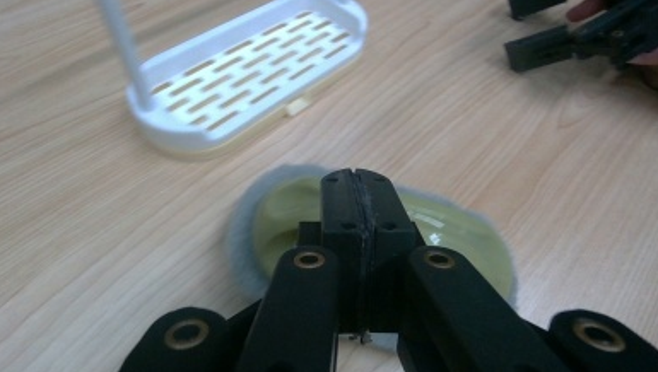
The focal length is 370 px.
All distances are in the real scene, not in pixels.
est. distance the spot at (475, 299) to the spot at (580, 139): 250 mm
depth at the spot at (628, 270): 210 mm
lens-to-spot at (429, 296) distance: 65 mm
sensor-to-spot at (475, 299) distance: 64 mm
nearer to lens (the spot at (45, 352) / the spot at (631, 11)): The spot at (45, 352)
